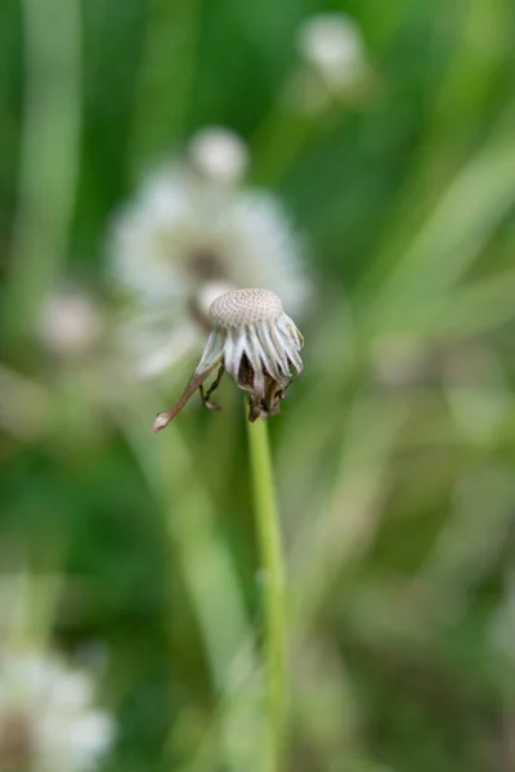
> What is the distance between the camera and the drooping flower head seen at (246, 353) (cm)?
The camera is 18.9 cm from the drooping flower head seen at (246, 353).
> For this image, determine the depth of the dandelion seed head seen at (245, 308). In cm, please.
Estimated at 18.6 cm.
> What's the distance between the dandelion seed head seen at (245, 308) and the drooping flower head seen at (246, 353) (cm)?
The distance is about 0.6 cm.
